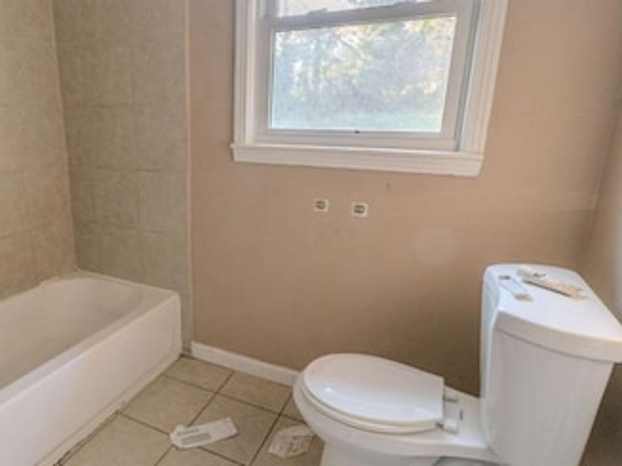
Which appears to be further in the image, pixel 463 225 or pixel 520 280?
pixel 463 225

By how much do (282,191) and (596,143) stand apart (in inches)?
39.5

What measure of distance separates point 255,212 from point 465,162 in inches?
31.6

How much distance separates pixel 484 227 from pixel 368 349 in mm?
647

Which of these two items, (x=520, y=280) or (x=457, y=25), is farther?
(x=457, y=25)

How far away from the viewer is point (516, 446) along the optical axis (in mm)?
1118

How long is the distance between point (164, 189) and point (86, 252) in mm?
688

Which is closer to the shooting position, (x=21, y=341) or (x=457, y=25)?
(x=457, y=25)

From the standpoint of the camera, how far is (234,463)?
1.47 meters

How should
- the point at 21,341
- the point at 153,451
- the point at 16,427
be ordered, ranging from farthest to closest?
the point at 21,341 → the point at 153,451 → the point at 16,427

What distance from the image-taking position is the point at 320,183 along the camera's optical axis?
65.3 inches

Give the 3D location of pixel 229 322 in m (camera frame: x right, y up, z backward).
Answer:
(-0.41, -0.43, -1.95)

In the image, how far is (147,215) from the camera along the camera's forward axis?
192cm

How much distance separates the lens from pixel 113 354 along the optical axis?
1566 mm

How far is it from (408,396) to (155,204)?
52.7 inches

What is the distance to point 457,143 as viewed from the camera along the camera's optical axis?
5.05 ft

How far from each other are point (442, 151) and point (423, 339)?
2.31 ft

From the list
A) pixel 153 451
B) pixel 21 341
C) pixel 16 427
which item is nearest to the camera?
pixel 16 427

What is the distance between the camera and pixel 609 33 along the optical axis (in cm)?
133

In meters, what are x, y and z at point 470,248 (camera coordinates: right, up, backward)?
(0.52, -0.05, -1.56)

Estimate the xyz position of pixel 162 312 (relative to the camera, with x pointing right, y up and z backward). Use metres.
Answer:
(-0.71, -0.38, -1.86)

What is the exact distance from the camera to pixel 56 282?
1996 mm

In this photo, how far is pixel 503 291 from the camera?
1.15m
